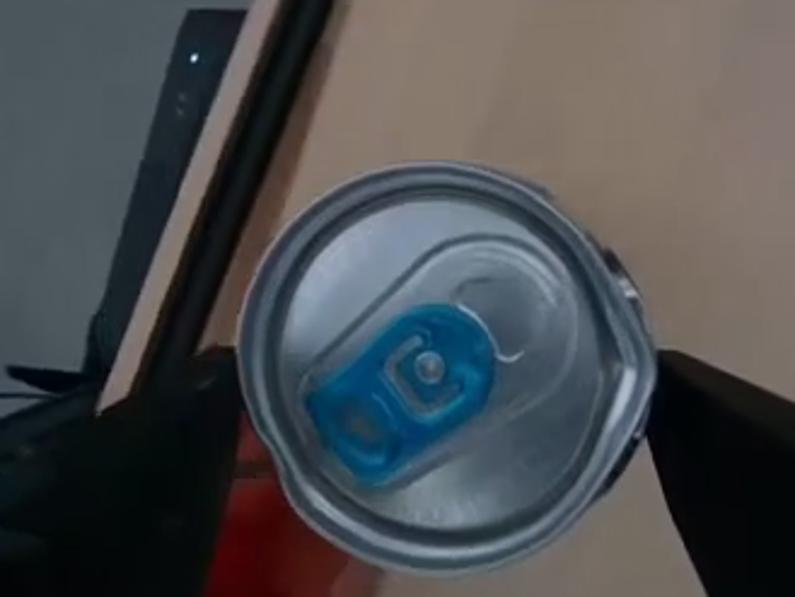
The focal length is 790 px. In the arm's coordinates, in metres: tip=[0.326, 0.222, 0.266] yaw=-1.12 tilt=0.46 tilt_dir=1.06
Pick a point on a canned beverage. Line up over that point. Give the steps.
Canned beverage: at (440, 368)
Where the gripper would land: (449, 389)
Error right in the picture ≈ 0.000 m
Error up in the picture ≈ 0.004 m
Picture right, in the arm's axes = (cos(yaw), sin(yaw)) = (cos(-1.12), sin(-1.12)) = (0.436, -0.900)
Picture up, in the arm's axes = (-sin(yaw), cos(yaw)) = (0.900, 0.436)
Move = error right * picture right + error up * picture up = 0.000 * (0.436, -0.900) + 0.004 * (0.900, 0.436) = (0.004, 0.002) m
Goal = tip + move = (0.326, 0.222) + (0.004, 0.002) = (0.330, 0.224) m
Distance to move = sqrt(0.004^2 + 0.002^2) = 0.004 m
Lined up to begin with (within 0.02 m)? 0.004 < 0.02, so yes
